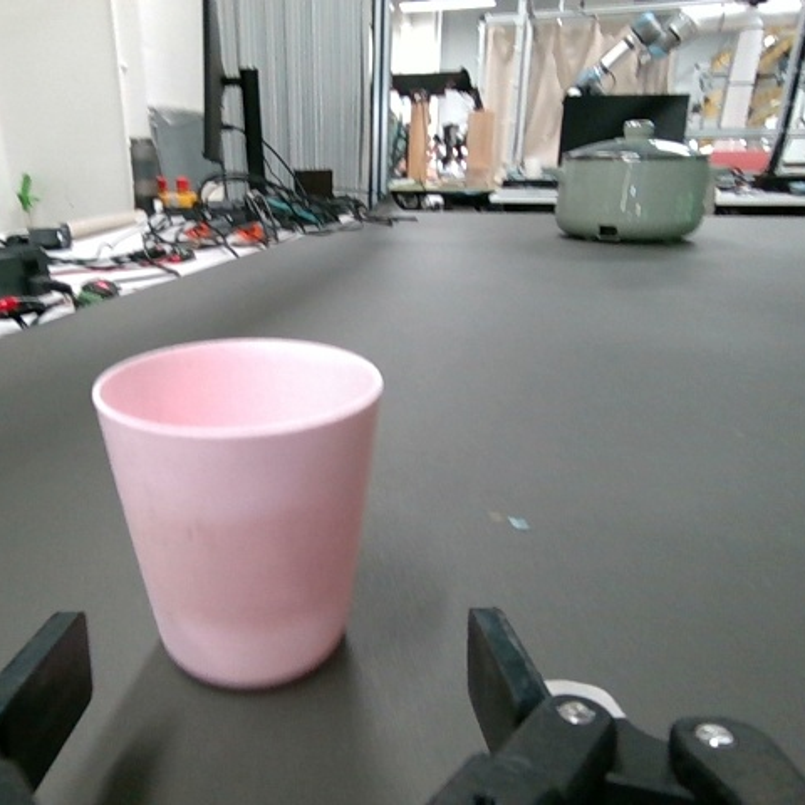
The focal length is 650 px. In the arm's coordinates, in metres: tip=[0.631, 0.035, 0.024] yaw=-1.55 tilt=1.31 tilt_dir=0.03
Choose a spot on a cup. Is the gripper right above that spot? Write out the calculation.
Cup: pixel (238, 505)
Where the gripper would land: (283, 654)
Offset right in the image: about -0.008 m
Offset up in the image: about -0.003 m
Image right, in the arm's axes = (cos(yaw), sin(yaw)) = (cos(-1.55), sin(-1.55)) = (0.021, -1.000)
Image up, in the arm's axes = (-sin(yaw), cos(yaw)) = (1.000, 0.021)
Move = offset right * image right + offset up * image up = -0.008 * (0.021, -1.000) + (-0.003) * (1.000, 0.021) = (-0.003, 0.008) m
Goal = tip + move = (0.631, 0.035) + (-0.003, 0.008) = (0.628, 0.043) m
Length of the move = sqrt((-0.003)^2 + 0.008^2) = 0.009 m
Lined up (within 0.02 m)? 0.009 < 0.02, so yes
